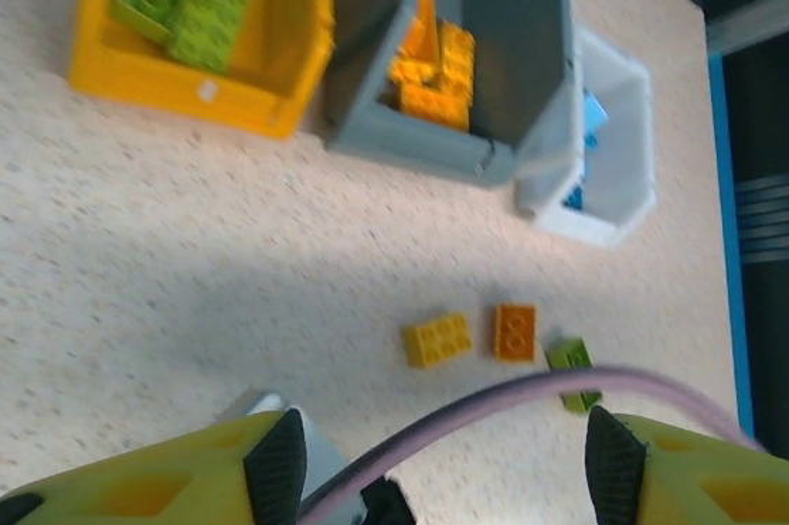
From the tips of the fingers, how far is it to the lime green lego seen at 207,24? No need to be exact. 13 in
Should you shift left or right to be lined up with the lime green brick seen at 145,0? left
Does the orange lego seen at 516,319 appear on the left or right relative to the tool tip? right
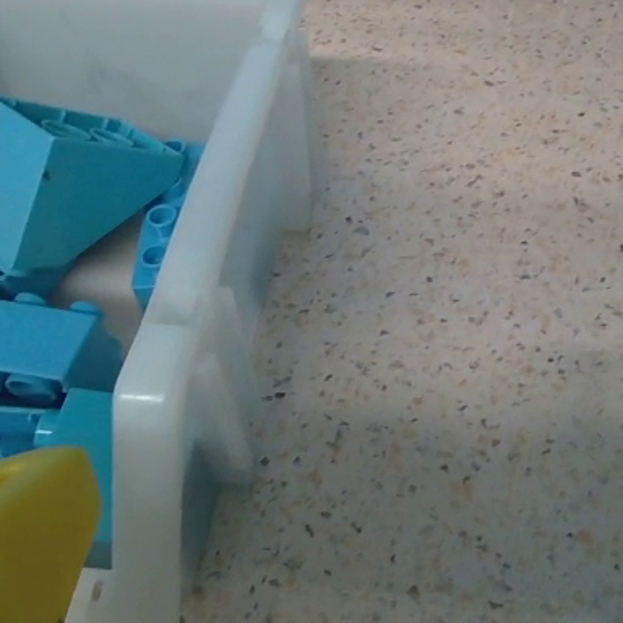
From the tips of the fingers, how far is it to the white bin seen at 192,54? No need to be exact. 6 in
Should you shift left or right to be lined up with the blue brick seen at 51,176? left
